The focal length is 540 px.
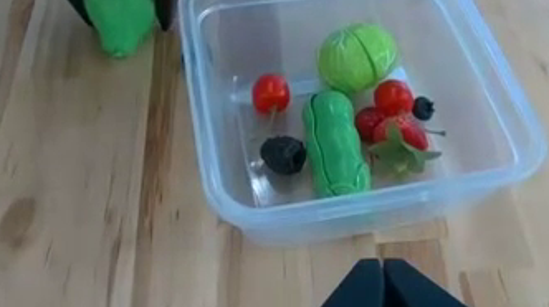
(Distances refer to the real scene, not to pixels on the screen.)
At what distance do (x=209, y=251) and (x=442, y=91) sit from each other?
0.179 metres

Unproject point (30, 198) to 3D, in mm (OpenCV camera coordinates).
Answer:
(-138, 27, 321)

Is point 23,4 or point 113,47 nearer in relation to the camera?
point 113,47

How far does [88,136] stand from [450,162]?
22.6cm

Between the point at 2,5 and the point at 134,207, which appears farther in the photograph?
the point at 2,5

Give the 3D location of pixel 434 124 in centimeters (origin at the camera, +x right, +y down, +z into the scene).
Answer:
(10.7, -1.9, 35.0)

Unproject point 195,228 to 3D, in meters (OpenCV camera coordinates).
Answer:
(-0.043, 0.043, 0.309)

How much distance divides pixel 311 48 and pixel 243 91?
53 mm

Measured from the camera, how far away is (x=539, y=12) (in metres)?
0.419

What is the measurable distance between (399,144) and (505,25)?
0.575ft

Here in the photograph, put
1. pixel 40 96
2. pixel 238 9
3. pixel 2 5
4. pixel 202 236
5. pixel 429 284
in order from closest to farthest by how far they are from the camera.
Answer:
pixel 429 284 < pixel 202 236 < pixel 238 9 < pixel 40 96 < pixel 2 5

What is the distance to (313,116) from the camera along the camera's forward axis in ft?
1.060

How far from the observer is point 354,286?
88mm

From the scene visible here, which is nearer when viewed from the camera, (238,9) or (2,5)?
(238,9)

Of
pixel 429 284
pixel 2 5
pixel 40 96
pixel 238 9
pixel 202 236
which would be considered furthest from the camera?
pixel 2 5

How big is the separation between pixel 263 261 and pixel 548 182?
0.187 m

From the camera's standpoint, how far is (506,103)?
0.279 m

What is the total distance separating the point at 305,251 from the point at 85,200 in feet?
0.426

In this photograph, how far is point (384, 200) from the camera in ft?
0.819

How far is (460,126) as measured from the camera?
1.067 ft

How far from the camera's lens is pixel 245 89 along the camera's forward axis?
1.199 ft

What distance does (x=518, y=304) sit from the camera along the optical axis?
27.9cm

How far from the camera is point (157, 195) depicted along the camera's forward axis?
0.321 meters
